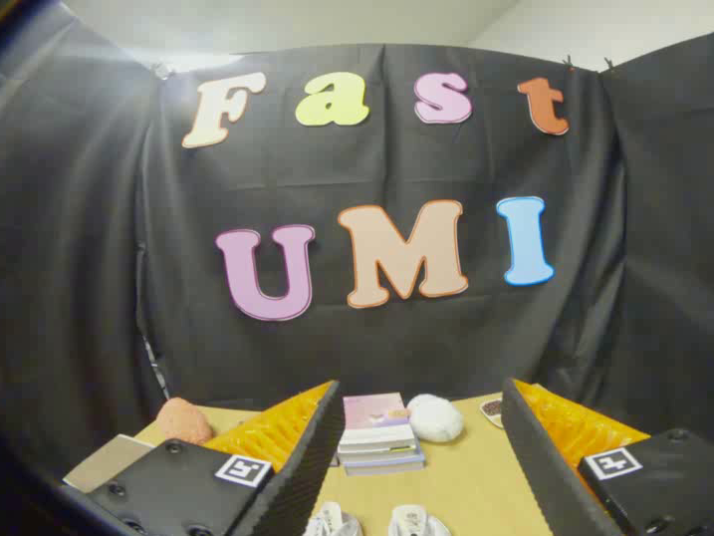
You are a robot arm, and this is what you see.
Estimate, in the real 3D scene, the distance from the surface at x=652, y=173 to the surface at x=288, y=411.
Close to 123.6 cm.
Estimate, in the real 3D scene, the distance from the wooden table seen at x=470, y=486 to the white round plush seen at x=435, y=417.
Close to 19.7 cm.
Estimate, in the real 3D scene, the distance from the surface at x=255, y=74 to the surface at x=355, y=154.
Close to 55.9 cm.
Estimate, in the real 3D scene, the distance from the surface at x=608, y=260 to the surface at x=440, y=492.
Close to 96.7 cm.
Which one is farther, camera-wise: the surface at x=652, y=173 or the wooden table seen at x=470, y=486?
It would be the surface at x=652, y=173.
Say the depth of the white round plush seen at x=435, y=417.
I'd say 61.9 cm.
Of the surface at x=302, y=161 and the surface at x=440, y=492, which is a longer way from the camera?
I think the surface at x=302, y=161.
